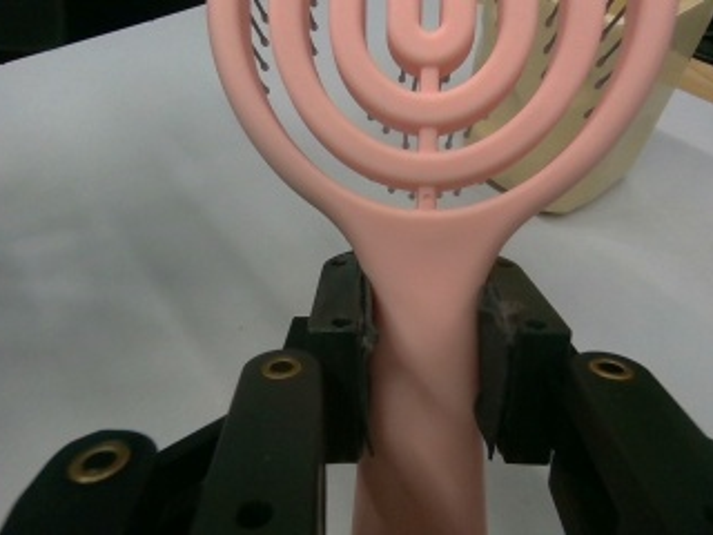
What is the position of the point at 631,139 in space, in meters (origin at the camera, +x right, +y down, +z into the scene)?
(0.142, -0.066, 0.245)

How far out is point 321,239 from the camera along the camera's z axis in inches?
10.45

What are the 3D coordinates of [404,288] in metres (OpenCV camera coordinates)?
(0.008, 0.003, 0.075)

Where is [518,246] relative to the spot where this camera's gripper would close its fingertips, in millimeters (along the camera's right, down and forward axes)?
(75, -20, 145)

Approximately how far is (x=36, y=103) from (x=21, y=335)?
210mm

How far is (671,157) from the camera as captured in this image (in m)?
0.299

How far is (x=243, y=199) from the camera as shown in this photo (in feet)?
0.939

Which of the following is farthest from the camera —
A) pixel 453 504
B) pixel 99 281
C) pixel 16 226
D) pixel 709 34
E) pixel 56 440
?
pixel 709 34

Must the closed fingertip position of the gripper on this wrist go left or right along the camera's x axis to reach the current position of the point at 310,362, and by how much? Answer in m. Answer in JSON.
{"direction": "left", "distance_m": 0.019}

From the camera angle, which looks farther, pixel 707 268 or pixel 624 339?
pixel 707 268

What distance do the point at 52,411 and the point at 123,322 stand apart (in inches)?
1.88

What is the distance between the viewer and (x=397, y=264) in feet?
0.245

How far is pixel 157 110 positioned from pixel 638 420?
362 mm

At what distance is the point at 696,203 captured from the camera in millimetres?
273

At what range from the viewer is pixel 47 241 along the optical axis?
0.269m

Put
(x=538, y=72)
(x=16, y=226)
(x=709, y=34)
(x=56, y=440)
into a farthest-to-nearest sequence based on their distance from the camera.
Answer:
(x=709, y=34) > (x=16, y=226) > (x=538, y=72) > (x=56, y=440)

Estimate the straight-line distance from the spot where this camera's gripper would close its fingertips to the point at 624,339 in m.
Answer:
0.157

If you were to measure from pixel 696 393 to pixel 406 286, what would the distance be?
0.638 ft

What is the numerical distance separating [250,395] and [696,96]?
0.401 m

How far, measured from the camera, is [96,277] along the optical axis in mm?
253

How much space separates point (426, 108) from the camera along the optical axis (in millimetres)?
71

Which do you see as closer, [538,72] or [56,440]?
[56,440]

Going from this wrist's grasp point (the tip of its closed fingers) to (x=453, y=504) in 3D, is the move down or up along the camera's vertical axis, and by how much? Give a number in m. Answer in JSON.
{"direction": "down", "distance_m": 0.034}

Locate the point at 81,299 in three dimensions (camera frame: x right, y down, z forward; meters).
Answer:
(-0.137, 0.016, 0.244)

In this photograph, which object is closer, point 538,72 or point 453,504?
point 453,504

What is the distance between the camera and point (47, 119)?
344 mm

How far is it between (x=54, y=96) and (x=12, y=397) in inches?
9.74
